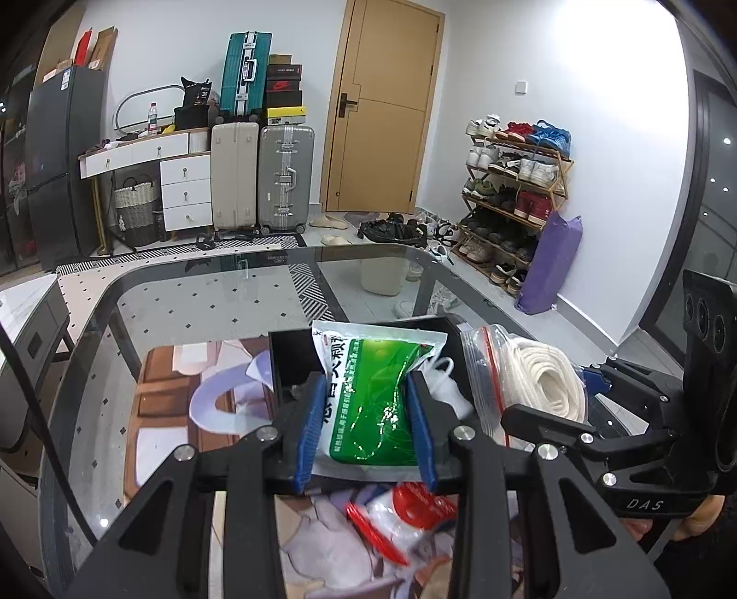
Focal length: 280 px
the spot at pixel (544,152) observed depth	1.13 m
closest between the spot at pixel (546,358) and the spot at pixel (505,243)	the spot at pixel (546,358)
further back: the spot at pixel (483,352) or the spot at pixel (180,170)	the spot at pixel (180,170)
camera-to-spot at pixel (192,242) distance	1.57 m
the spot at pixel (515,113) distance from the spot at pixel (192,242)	2.36 m
